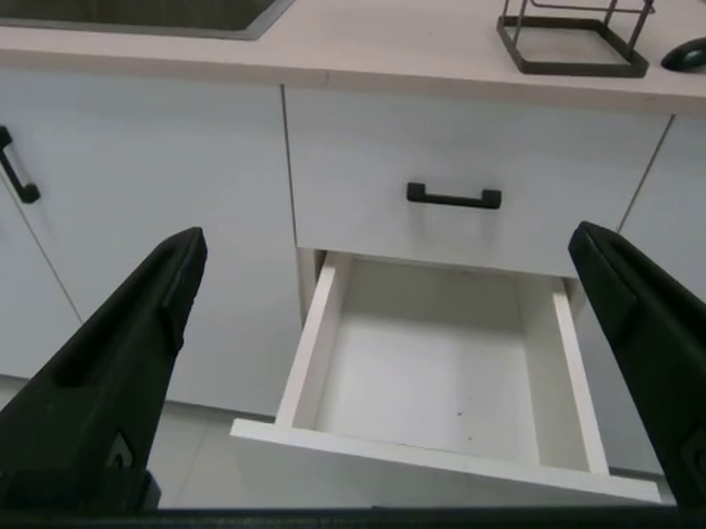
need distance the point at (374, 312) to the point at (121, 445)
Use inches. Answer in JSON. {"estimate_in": 27.4}
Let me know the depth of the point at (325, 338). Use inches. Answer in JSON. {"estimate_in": 25.3}
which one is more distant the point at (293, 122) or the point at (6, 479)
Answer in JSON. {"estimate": "point at (293, 122)"}
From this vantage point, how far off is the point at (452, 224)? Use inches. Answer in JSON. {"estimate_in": 22.3}
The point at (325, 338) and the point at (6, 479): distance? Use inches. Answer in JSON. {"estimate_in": 23.0}
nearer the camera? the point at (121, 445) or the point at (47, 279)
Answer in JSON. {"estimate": "point at (121, 445)"}
